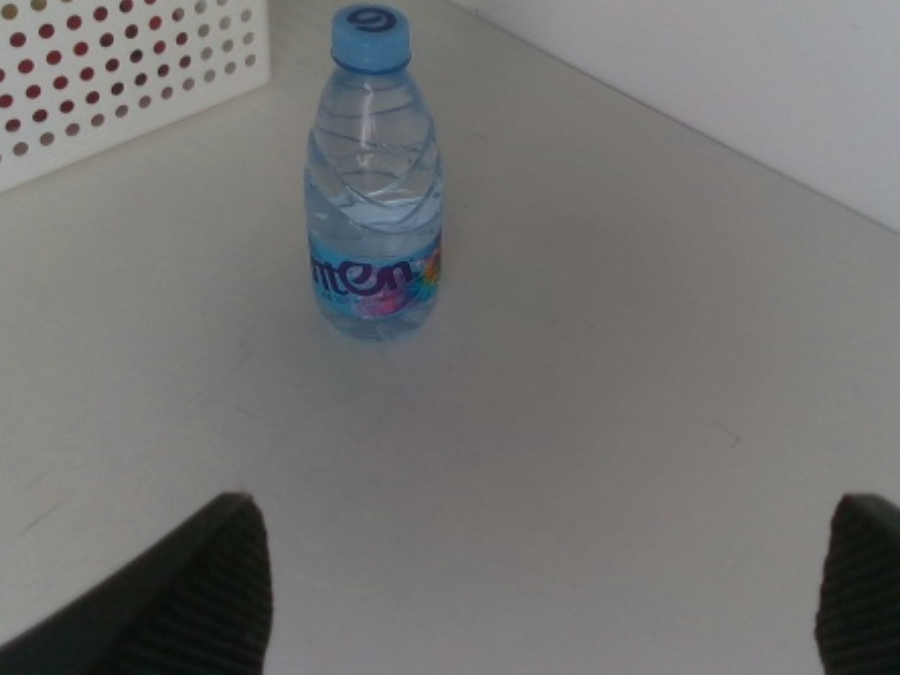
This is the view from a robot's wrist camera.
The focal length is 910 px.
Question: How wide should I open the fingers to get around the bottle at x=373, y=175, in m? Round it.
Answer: Width-wise, the bottle at x=373, y=175 comes in at 0.06 m.

